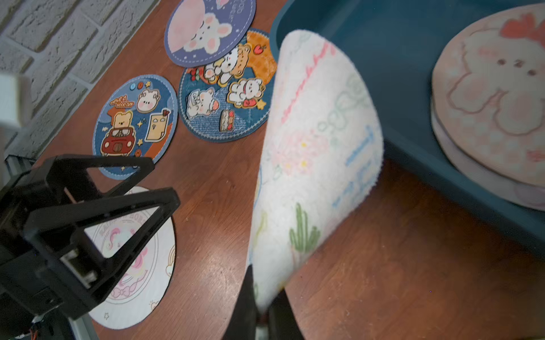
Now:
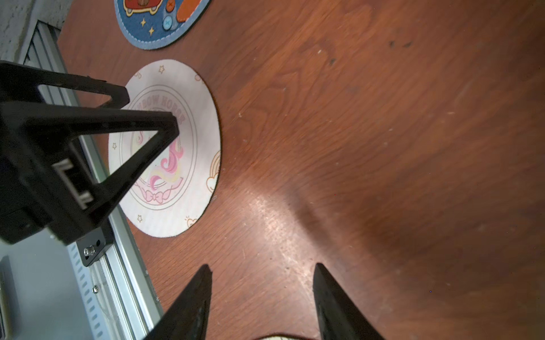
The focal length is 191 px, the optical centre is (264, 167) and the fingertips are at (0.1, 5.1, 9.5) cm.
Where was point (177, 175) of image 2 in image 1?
[142, 269]
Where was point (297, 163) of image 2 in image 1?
[223, 244]
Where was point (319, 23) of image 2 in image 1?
[225, 167]
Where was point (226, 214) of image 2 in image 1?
[181, 290]
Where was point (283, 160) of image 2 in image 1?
[215, 243]
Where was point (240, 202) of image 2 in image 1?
[191, 278]
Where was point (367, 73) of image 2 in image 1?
[250, 192]
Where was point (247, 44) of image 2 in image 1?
[188, 177]
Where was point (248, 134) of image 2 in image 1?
[193, 231]
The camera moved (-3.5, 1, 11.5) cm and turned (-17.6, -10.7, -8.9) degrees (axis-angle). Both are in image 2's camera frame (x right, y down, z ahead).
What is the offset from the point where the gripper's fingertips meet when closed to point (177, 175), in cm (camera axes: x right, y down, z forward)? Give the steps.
In image 1: (142, 269)
Lens distortion: small
With the camera's turn undone = (142, 269) rotated by (17.6, 10.7, 8.9) degrees = (188, 183)
Shift in x = 188 - 177 = 11 px
Pixels from centre = 188 - 264 = -76 px
Depth = (focal length * move right - pixels from centre * move ahead) / shift = (191 * (-3.5) - (-76) * 11.5) / 11 = (-668.5 - (-874)) / 11 = 205.5 / 11 = 18.7 cm
Right of the camera = (x - centre x) * depth / focal length = (177 - 264) * 18.7 / 191 = -8.5 cm
Down from the camera = (y - centre y) * depth / focal length = (175 - 167) * 18.7 / 191 = 0.8 cm
From the fingertips = (right, down, depth) - fingertips = (-8.5, 0.8, 18.7) - (0.1, 5.1, 9.5) = (-8.6, -4.3, 9.2) cm
If I closed now, would that point be between the fingertips? no
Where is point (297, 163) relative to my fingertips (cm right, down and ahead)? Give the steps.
In image 1: (223, 244)
Lens distortion: small
With the camera's turn undone = (223, 244) rotated by (17.6, 10.7, 8.9) degrees = (255, 177)
Shift in x = 255 - 297 = -42 px
Pixels from centre = 255 - 264 = -9 px
Depth = (focal length * move right - pixels from centre * move ahead) / shift = (191 * (-3.5) - (-9) * 11.5) / (-42) = (-668.5 - (-103.5)) / (-42) = -565 / (-42) = 13.5 cm
Right of the camera = (x - centre x) * depth / focal length = (297 - 264) * 13.5 / 191 = 2.3 cm
Down from the camera = (y - centre y) * depth / focal length = (163 - 167) * 13.5 / 191 = -0.3 cm
From the fingertips = (right, down, depth) - fingertips = (2.3, -0.3, 13.5) - (0.1, 5.1, 9.5) = (2.2, -5.4, 4.0) cm
If I closed now, would that point be between the fingertips? no
